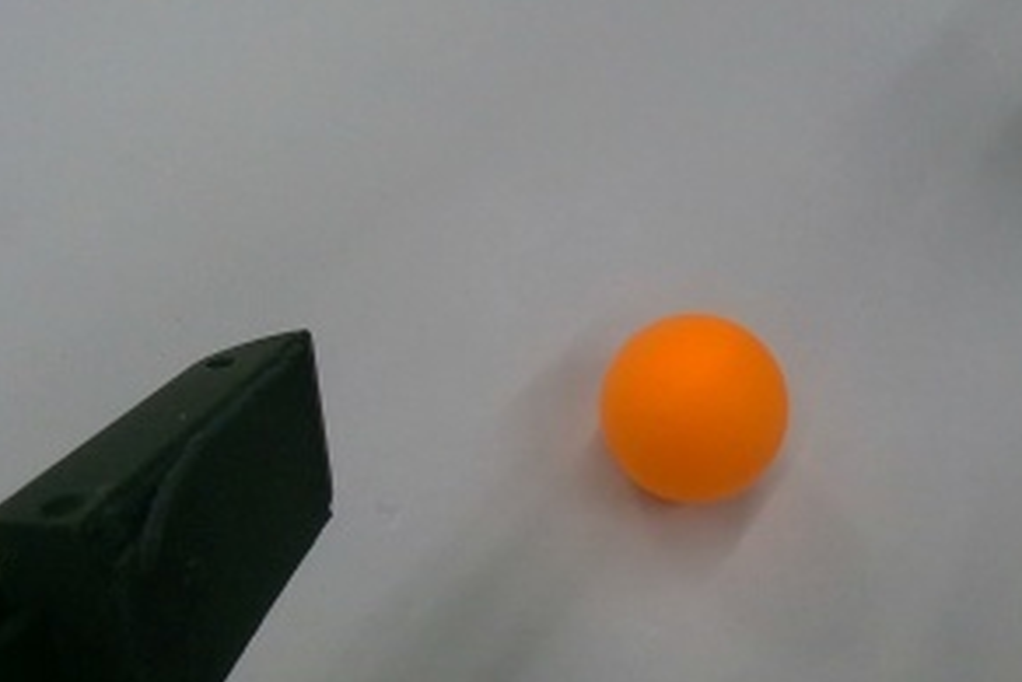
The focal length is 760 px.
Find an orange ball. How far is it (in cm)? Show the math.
Position in the image: (694, 403)
Edge pixels: (694, 316), (694, 501)
Apparent size = 501 - 316 = 185 px
Actual size ≈ 3.8 cm
Depth = focal length · actual size / apparent size = 760 · 3.8 / 185 = 15.6 cm
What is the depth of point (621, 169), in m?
0.23
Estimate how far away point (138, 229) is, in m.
0.19
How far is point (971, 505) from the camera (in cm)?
18.5
